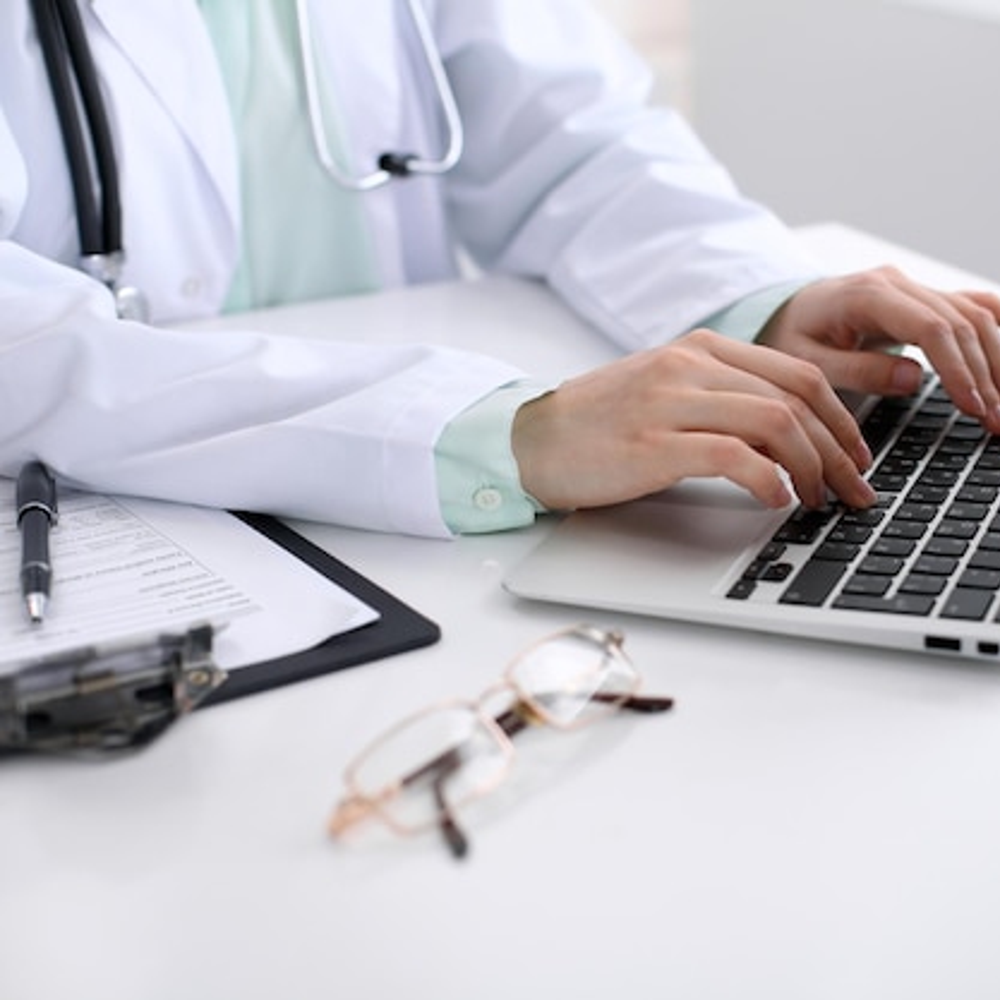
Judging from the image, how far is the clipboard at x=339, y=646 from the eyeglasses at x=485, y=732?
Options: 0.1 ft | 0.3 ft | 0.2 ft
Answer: 0.3 ft
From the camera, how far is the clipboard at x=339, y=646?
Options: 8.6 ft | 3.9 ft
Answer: 3.9 ft
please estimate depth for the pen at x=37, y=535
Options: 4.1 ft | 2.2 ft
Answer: 4.1 ft
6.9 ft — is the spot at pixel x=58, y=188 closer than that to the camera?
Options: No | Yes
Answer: Yes
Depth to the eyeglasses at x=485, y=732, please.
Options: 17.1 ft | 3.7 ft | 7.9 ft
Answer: 3.7 ft
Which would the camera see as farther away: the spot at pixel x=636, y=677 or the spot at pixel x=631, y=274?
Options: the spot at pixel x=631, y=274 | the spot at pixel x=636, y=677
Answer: the spot at pixel x=631, y=274
